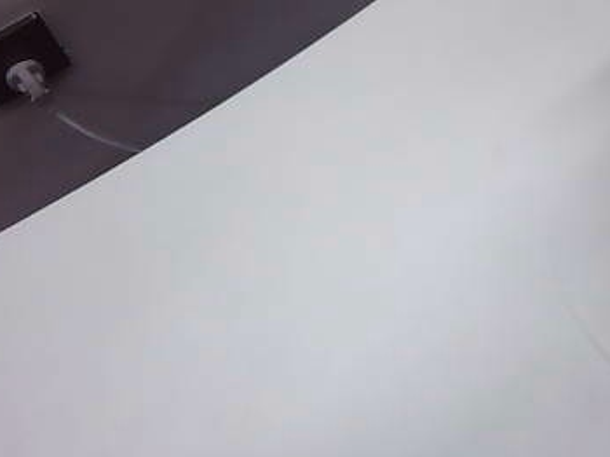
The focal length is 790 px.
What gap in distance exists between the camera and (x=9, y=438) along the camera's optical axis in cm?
36.3

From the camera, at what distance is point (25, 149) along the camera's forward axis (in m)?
0.93

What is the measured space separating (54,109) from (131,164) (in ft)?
1.76

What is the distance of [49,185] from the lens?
1.00 m

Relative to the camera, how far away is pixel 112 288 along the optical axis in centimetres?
38.3

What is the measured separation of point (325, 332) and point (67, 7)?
569 millimetres

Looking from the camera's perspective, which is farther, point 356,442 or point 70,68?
point 70,68

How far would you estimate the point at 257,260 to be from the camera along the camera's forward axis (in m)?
0.38

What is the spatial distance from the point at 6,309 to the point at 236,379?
0.11m

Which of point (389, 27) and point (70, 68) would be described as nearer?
point (389, 27)

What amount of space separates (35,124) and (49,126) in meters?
0.02

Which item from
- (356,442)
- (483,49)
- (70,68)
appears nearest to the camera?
(356,442)

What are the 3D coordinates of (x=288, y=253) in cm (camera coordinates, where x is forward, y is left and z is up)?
(38.0, 0.8, -1.2)

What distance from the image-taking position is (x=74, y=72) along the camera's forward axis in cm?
87.9

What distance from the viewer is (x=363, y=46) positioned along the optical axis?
41.7 cm

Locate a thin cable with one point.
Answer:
[96, 135]

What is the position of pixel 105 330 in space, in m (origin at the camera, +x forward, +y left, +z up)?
(0.376, 0.090, -0.046)

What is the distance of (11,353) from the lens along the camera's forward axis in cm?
37.7
